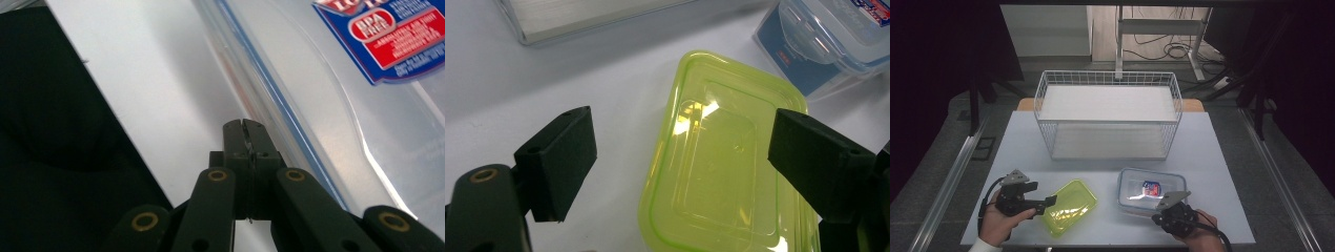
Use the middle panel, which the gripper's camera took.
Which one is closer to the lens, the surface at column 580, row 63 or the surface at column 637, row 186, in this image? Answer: The surface at column 637, row 186
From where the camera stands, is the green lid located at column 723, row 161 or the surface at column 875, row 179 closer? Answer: The surface at column 875, row 179
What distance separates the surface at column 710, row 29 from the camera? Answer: 11.0 inches
